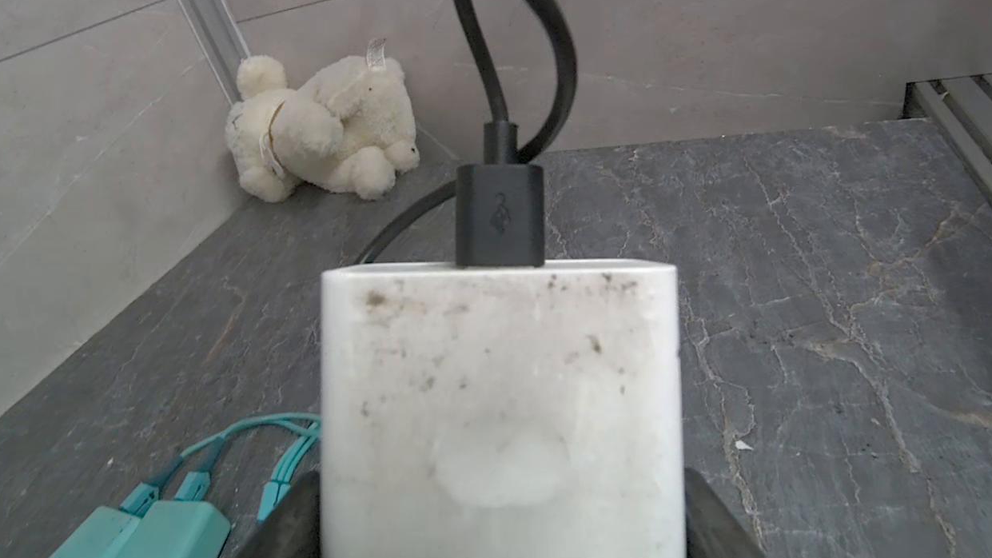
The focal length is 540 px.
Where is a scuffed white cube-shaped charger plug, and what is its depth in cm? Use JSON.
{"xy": [498, 459], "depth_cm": 7.5}
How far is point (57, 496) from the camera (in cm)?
34.6
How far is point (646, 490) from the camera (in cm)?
7.6
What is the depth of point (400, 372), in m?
0.076
